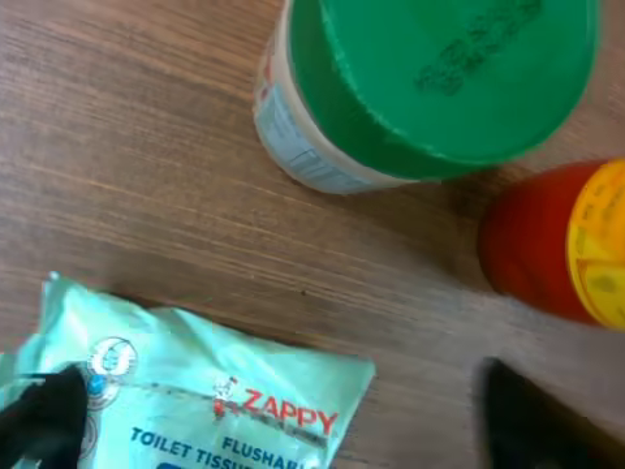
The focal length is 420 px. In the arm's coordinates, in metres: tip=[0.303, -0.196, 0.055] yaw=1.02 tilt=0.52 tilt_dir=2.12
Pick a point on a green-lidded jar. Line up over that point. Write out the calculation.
Green-lidded jar: at (416, 89)
Where the gripper would land: (255, 334)
Error right in the picture ≈ 0.022 m
Error up in the picture ≈ 0.064 m
Picture right, in the arm's axes = (cos(yaw), sin(yaw)) = (cos(1.02), sin(1.02)) = (0.523, 0.852)
Picture up, in the arm's axes = (-sin(yaw), cos(yaw)) = (-0.852, 0.523)
Move = error right * picture right + error up * picture up = 0.022 * (0.523, 0.852) + 0.064 * (-0.852, 0.523) = (-0.043, 0.052) m
New position = tip + move = (0.303, -0.196) + (-0.043, 0.052) = (0.260, -0.144) m
Distance to move = sqrt((-0.043)^2 + 0.052^2) = 0.067 m
Already lined up (within 0.02 m)? 0.067 >= 0.02, so no
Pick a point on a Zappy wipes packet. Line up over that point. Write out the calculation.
Zappy wipes packet: at (219, 399)
Where the gripper would land: (255, 334)
Error right in the picture ≈ -0.012 m
Error up in the picture ≈ -0.018 m
Picture right, in the arm's axes = (cos(yaw), sin(yaw)) = (cos(1.02), sin(1.02)) = (0.523, 0.852)
Picture up, in the arm's axes = (-sin(yaw), cos(yaw)) = (-0.852, 0.523)
Move = error right * picture right + error up * picture up = -0.012 * (0.523, 0.852) + (-0.018) * (-0.852, 0.523) = (0.009, -0.020) m
New position = tip + move = (0.303, -0.196) + (0.009, -0.020) = (0.312, -0.216) m
Distance to move = sqrt(0.009^2 + (-0.020)^2) = 0.022 m
Already lined up (within 0.02 m)? 0.022 >= 0.02, so no
